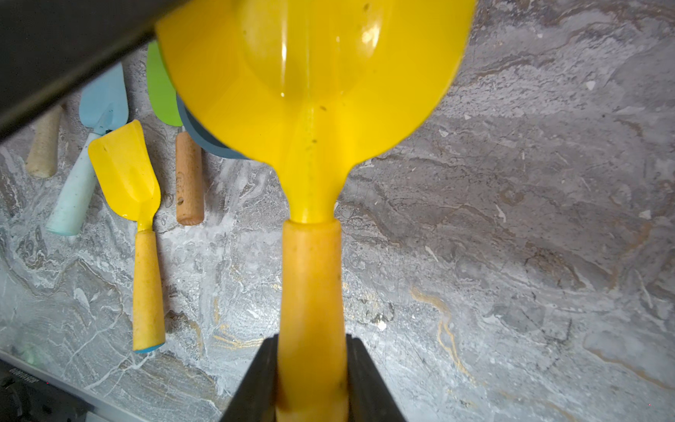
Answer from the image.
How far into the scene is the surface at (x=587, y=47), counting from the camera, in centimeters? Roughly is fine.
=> 19 cm
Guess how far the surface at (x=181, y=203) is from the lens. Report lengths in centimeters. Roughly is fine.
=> 21 cm
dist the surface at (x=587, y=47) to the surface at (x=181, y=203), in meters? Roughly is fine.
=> 0.32 m
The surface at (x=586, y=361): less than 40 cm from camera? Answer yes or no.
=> yes
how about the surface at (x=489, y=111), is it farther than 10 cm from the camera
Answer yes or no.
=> yes
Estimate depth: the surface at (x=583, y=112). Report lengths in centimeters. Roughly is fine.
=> 19 cm
